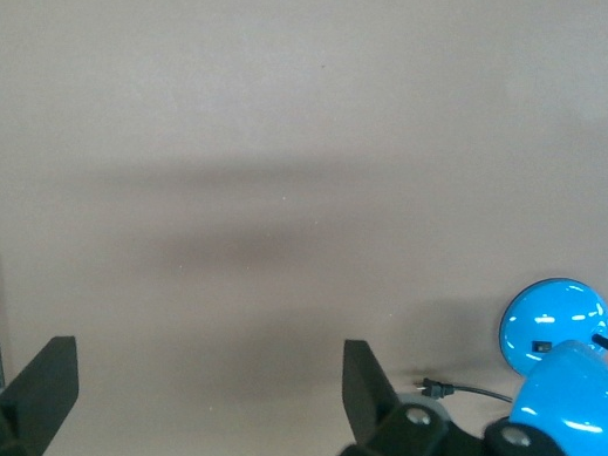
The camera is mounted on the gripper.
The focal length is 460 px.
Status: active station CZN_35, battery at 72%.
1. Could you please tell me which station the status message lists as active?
Station CZN_35.
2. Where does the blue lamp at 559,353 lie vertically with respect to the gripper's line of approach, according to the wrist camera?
10.0 cm down
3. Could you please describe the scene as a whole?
The view is mostly a plain, greyish-beige surface with soft shadows and a few tiny specks. Two dark gripper fingers reach in from the bottom edge, and at the lower right there is a glossy blue object, which looks like a lamp, with a black cord and plug nearby.
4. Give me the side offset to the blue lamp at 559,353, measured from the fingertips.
26.7 cm to the right
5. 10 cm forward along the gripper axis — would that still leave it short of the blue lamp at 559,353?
yep
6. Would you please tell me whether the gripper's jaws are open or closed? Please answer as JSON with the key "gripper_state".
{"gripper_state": "open"}
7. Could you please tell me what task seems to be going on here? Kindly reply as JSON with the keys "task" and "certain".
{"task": "unclear; the gripper may be about to approach or handle the item at the lower right", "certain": false}
